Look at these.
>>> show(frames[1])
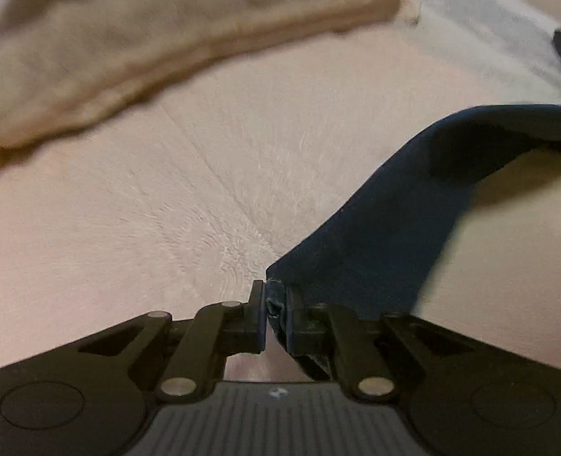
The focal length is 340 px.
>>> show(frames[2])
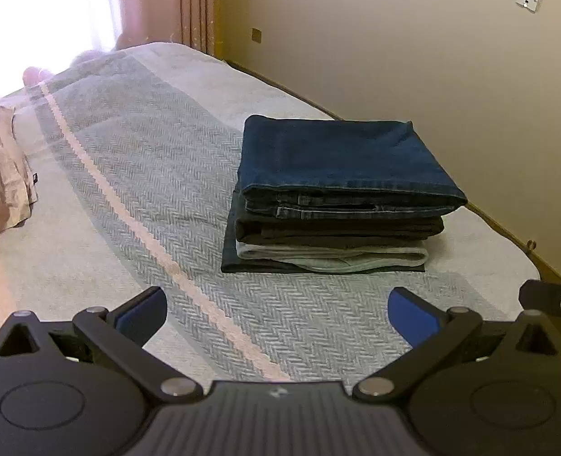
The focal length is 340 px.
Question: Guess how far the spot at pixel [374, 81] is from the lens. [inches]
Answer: 56.8 inches

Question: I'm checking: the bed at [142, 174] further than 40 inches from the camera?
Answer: no

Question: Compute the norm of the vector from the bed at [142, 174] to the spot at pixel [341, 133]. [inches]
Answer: 14.4 inches

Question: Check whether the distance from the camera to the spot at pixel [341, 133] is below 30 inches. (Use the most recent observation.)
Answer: yes

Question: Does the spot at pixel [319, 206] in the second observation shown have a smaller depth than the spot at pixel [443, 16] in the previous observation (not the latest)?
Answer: yes

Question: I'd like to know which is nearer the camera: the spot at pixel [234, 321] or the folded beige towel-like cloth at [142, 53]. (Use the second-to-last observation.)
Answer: the spot at pixel [234, 321]

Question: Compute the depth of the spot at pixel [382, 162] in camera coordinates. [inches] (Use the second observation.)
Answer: 18.4 inches

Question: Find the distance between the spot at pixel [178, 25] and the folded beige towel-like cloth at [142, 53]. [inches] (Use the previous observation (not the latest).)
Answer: 2.1 inches

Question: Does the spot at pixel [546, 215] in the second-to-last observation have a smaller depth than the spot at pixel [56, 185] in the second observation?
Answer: yes

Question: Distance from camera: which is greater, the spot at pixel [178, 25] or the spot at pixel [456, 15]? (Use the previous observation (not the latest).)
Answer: the spot at pixel [456, 15]

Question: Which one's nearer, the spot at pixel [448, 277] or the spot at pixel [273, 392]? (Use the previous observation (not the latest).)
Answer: the spot at pixel [273, 392]

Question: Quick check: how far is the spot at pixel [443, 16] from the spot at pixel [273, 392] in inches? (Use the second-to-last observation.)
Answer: 30.4 inches

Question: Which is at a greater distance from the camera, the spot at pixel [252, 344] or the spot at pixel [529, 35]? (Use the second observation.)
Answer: the spot at pixel [529, 35]

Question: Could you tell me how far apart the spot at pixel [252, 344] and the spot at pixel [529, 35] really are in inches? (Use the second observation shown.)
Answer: 53.7 inches

